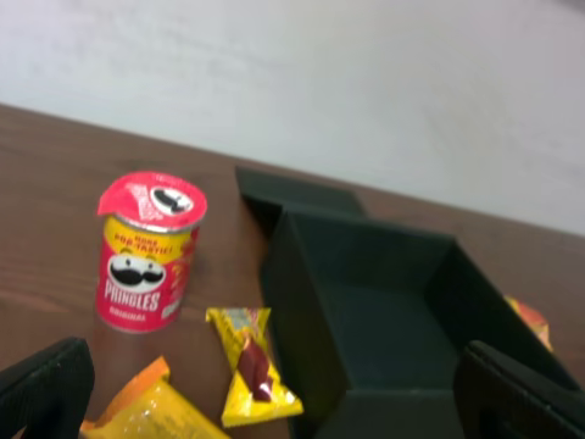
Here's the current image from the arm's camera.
[INFO] length (the can near <152, 206>): 4.7 in
[INFO] object width the can near <152, 206>: 2.4 in
